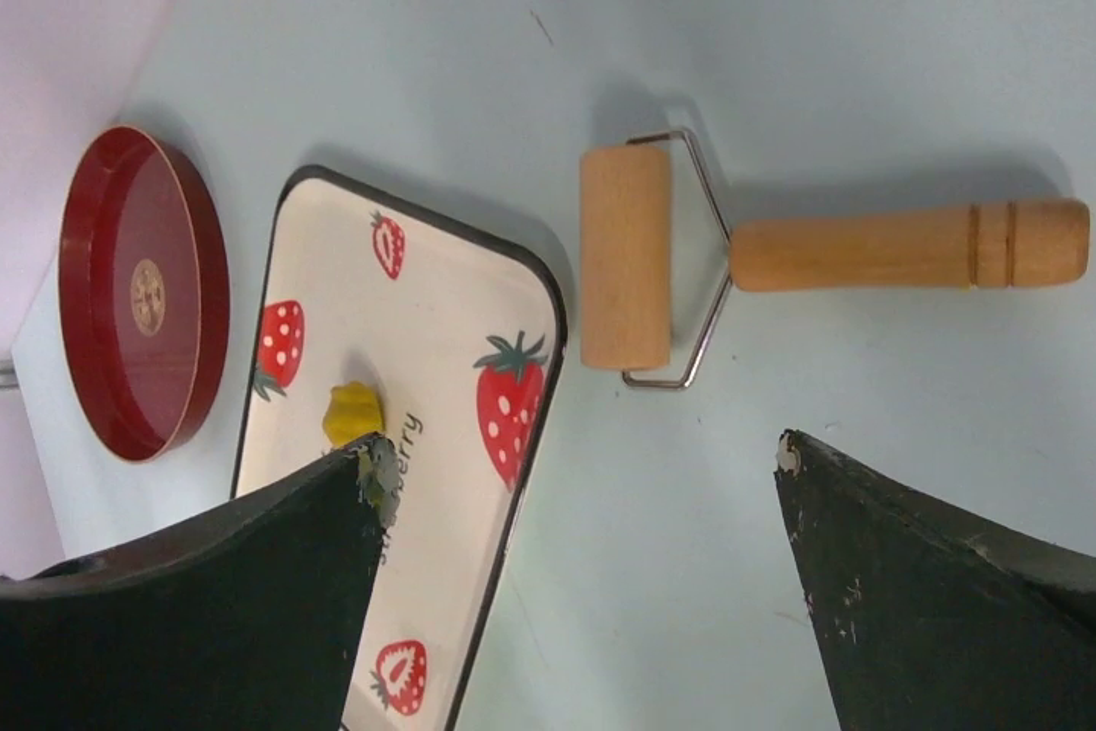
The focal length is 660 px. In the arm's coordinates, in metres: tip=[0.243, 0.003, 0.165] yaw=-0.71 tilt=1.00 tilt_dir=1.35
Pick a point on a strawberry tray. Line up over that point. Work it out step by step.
Strawberry tray: at (413, 308)
Where the gripper would land: (800, 396)
Offset right in the image: about -0.232 m
Offset up in the image: about 0.042 m
Image right, in the arm's axes = (cos(yaw), sin(yaw)) = (cos(-0.71), sin(-0.71)) = (0.758, -0.652)
Image up, in the arm's axes = (-sin(yaw), cos(yaw)) = (0.652, 0.758)
Move = offset right * image right + offset up * image up = -0.232 * (0.758, -0.652) + 0.042 * (0.652, 0.758) = (-0.148, 0.183) m
Target = tip + move = (0.243, 0.003) + (-0.148, 0.183) = (0.095, 0.186) m
Length of the move = sqrt((-0.148)^2 + 0.183^2) = 0.235 m
Lined up already (within 0.02 m)? 0.235 >= 0.02, so no
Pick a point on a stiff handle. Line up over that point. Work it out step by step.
Stiff handle: at (987, 244)
Where the gripper would land: (800, 396)
Offset right in the image: about 0.068 m
Offset up in the image: about 0.054 m
Image right, in the arm's axes = (cos(yaw), sin(yaw)) = (cos(-0.71), sin(-0.71)) = (0.758, -0.652)
Image up, in the arm's axes = (-sin(yaw), cos(yaw)) = (0.652, 0.758)
Move = offset right * image right + offset up * image up = 0.068 * (0.758, -0.652) + 0.054 * (0.652, 0.758) = (0.087, -0.003) m
Target = tip + move = (0.243, 0.003) + (0.087, -0.003) = (0.330, 0.000) m
Length of the move = sqrt(0.087^2 + (-0.003)^2) = 0.087 m
Lined up already (within 0.02 m)? 0.087 >= 0.02, so no
